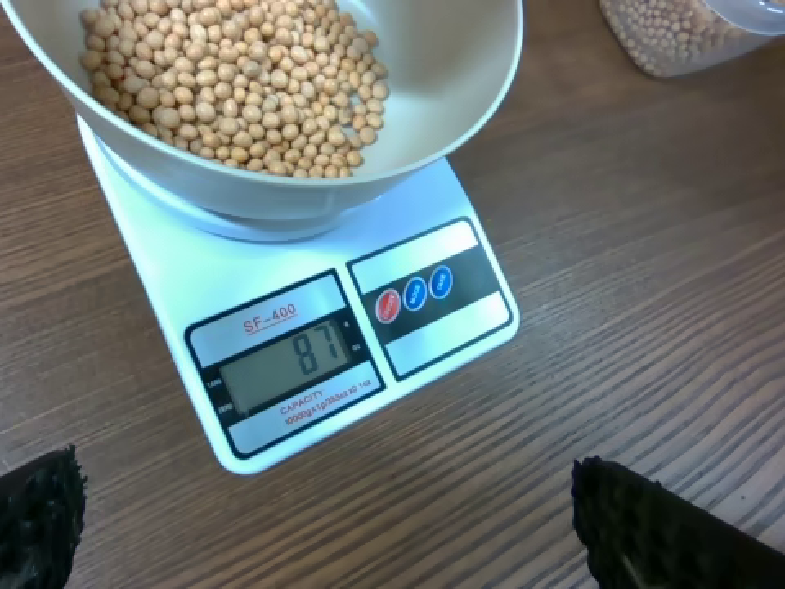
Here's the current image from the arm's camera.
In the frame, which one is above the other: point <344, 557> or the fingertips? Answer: The fingertips
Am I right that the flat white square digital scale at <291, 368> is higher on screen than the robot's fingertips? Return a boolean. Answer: True
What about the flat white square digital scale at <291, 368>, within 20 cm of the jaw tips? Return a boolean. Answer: True
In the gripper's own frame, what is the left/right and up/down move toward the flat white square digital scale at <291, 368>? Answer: 1.9 cm to the left and 4.9 cm down
